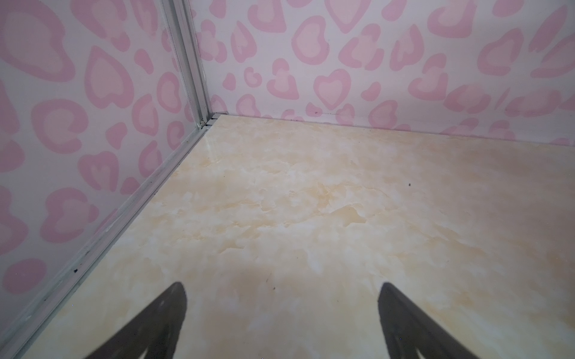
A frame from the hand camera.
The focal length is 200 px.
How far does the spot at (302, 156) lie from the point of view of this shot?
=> 34.3cm
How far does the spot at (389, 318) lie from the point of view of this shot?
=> 8.4cm
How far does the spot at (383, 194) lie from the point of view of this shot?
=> 28.1cm
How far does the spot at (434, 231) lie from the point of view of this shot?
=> 23.9cm
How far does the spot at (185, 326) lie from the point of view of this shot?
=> 17.4cm
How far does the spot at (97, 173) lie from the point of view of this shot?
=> 28.3cm
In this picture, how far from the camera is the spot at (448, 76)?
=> 36.3cm
